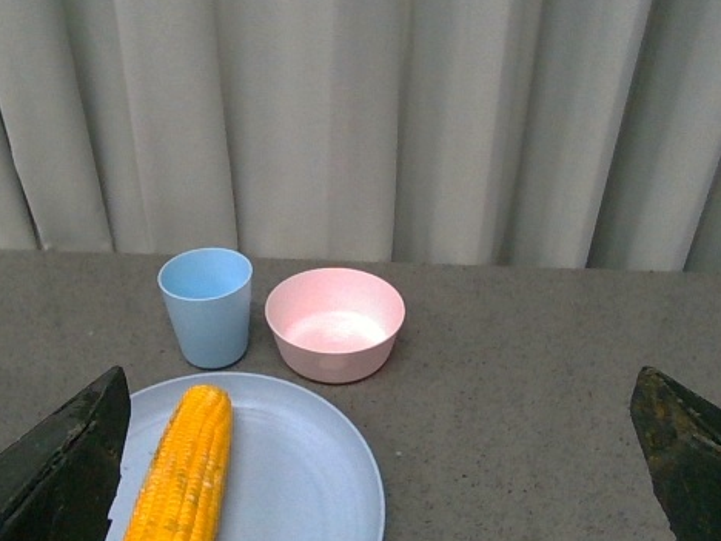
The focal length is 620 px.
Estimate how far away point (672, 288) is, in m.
0.632
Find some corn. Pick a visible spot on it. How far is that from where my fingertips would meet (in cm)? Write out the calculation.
Where the fingertips would meet: at (366, 382), depth ≈ 10.0 cm
Corn: at (176, 492), depth ≈ 36.1 cm
Forward = object depth - fingertip depth = 36.1 - 10.0 = 26.1 cm
Right of the fingertips ≈ -9.2 cm
Down from the fingertips ≈ 12.4 cm
Total distance = sqrt(forward^2 + right^2 + down^2) = sqrt(26.1^2 + (-9.2)^2 + 12.4^2) = 30.3 cm
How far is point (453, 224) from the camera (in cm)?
66.5
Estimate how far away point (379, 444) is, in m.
0.458
